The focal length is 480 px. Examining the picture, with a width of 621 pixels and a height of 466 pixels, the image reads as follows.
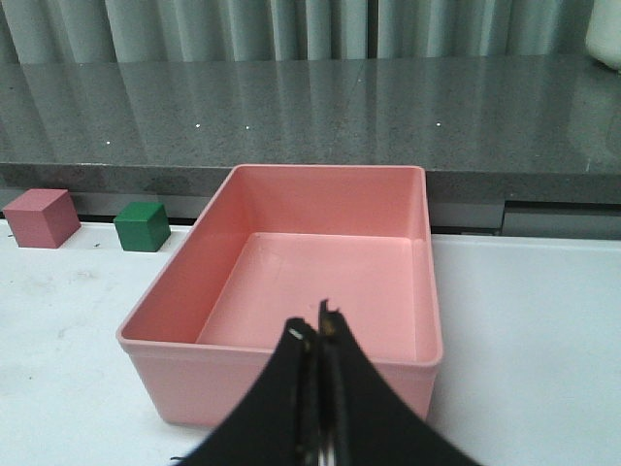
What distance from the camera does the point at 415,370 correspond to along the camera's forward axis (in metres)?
0.318

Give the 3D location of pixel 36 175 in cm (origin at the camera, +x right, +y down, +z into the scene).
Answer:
(-39.0, -6.7, 69.4)

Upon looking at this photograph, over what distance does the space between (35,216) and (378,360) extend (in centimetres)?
52.6

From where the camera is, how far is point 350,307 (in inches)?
20.41

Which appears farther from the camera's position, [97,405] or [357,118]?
[357,118]

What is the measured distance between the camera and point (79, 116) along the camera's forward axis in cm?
86.8

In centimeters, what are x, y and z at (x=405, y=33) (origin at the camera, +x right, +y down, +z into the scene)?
(23.0, -44.3, 113.2)

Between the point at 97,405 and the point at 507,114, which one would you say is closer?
the point at 97,405

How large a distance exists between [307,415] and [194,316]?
42.3 cm

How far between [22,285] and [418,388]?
50.4cm

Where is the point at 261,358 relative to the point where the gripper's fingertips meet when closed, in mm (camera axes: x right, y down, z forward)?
(-35, 65, 221)

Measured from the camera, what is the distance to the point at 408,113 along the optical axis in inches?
31.13

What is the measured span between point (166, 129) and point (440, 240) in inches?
18.31

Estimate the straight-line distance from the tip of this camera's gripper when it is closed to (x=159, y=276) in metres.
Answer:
0.331

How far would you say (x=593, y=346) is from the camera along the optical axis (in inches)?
18.00

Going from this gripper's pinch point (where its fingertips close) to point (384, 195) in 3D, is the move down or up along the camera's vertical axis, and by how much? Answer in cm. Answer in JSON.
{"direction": "up", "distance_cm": 6.5}

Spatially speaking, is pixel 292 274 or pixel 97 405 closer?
pixel 97 405

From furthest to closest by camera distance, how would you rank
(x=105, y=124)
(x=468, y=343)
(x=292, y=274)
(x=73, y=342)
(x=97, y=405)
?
(x=105, y=124) → (x=292, y=274) → (x=73, y=342) → (x=468, y=343) → (x=97, y=405)

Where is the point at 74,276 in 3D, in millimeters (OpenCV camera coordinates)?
(-294, 69, 606)

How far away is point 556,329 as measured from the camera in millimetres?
479

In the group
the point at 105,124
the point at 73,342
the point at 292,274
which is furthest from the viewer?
the point at 105,124

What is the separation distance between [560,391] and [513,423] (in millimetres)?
59

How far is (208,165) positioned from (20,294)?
0.900 ft

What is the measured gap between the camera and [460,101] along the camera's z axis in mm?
826

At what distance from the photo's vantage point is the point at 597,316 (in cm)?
49.1

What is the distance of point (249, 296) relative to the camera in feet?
1.778

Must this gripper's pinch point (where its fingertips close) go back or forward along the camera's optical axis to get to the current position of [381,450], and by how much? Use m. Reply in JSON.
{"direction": "back", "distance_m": 0.053}
